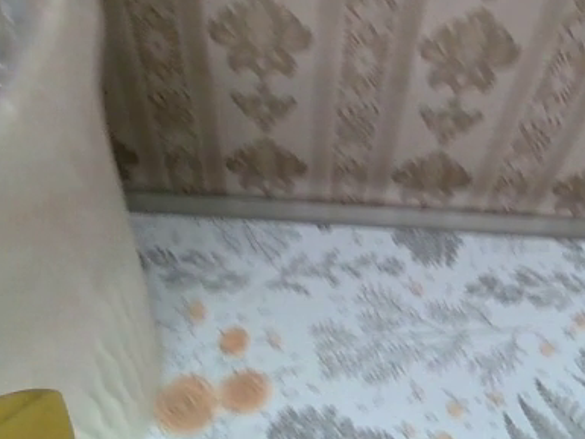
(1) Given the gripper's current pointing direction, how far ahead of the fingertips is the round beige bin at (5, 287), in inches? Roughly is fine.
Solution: 3 inches more.
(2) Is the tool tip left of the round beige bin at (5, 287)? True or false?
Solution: false
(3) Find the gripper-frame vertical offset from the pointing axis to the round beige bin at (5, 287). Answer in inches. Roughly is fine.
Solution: It's 1 inch down in the gripper's frame.
